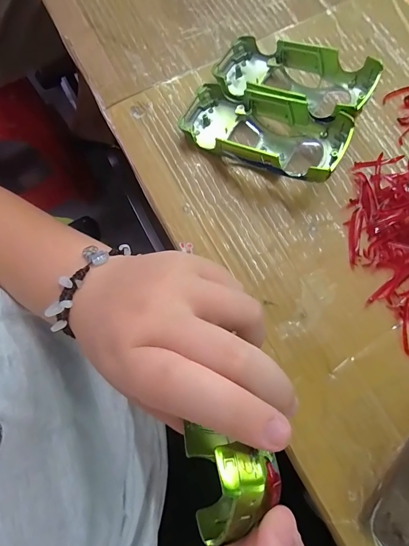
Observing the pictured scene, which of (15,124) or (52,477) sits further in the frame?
(15,124)

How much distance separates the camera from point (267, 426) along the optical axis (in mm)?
110

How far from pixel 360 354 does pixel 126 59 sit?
32.5 centimetres

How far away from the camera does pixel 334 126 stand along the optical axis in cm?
25.2

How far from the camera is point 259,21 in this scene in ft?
1.023

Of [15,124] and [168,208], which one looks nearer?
[168,208]

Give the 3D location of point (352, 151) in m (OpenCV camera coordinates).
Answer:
(0.126, -0.103, 0.278)

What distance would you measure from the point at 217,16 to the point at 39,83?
36.78 inches

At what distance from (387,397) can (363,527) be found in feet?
0.272

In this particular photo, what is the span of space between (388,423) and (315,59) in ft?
0.947

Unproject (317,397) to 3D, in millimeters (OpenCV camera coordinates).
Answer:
(80, 89, 231)

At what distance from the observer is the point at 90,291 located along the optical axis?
0.189 m

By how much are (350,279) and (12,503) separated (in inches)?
10.80

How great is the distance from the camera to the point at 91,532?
23.3 cm

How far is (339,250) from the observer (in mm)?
259

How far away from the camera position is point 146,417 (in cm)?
35.3

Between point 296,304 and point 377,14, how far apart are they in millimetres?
303

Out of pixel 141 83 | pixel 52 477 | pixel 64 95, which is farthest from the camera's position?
pixel 64 95

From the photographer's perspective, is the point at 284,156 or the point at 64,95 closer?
the point at 284,156

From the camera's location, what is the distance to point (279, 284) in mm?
250

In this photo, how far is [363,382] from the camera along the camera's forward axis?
0.233m

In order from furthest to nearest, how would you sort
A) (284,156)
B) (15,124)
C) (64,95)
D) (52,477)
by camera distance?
(64,95) → (15,124) → (284,156) → (52,477)

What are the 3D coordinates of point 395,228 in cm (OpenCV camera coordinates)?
(15.0, -3.5, 25.6)
